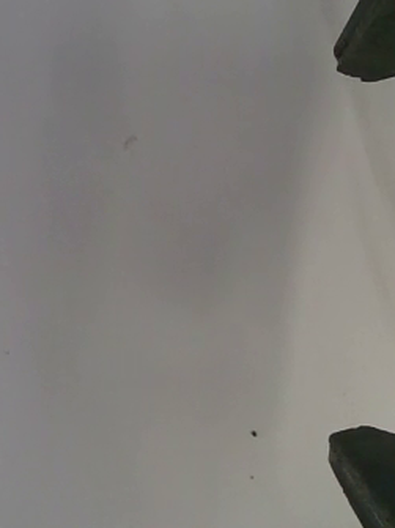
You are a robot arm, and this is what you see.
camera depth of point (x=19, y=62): 21 centimetres
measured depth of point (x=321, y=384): 21 centimetres
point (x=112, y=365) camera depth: 22 centimetres
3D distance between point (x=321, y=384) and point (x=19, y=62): 15 centimetres
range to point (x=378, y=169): 20 centimetres
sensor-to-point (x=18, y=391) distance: 23 centimetres
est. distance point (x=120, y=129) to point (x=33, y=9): 5 centimetres
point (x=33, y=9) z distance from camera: 21 centimetres
